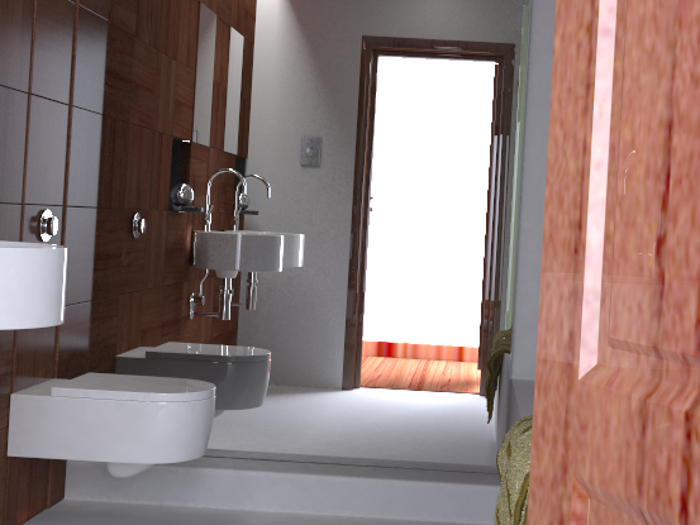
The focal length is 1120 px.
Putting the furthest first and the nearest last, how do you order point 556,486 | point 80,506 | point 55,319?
point 80,506 → point 55,319 → point 556,486

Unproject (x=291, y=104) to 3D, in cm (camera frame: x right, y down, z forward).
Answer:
(-20, -54, 384)

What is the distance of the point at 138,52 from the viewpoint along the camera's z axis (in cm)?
389

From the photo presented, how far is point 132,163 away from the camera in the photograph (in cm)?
390

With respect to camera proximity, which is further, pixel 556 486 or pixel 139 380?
pixel 139 380

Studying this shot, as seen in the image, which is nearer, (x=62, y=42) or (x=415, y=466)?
(x=62, y=42)

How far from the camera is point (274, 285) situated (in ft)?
12.7

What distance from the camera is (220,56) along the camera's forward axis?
3857mm

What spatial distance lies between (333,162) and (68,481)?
4.45 feet

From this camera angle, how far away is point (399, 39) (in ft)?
12.4

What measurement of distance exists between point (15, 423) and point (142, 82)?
4.05ft

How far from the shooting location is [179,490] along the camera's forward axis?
376 cm

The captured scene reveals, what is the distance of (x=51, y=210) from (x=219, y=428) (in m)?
0.94

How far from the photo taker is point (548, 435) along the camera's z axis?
109 cm

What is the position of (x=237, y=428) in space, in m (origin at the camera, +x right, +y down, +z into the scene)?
(-0.38, 0.56, 3.89)

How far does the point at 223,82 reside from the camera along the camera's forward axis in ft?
12.7

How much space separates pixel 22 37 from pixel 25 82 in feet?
0.43

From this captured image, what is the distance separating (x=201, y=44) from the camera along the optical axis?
3862 millimetres

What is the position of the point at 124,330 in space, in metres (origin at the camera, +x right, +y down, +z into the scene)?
(-0.76, 0.23, 3.92)

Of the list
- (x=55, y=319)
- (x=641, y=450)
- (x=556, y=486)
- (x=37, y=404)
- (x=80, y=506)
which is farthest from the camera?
(x=80, y=506)

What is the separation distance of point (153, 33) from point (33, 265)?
1683 mm

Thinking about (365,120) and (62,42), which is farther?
(365,120)

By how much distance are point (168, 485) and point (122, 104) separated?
129 cm
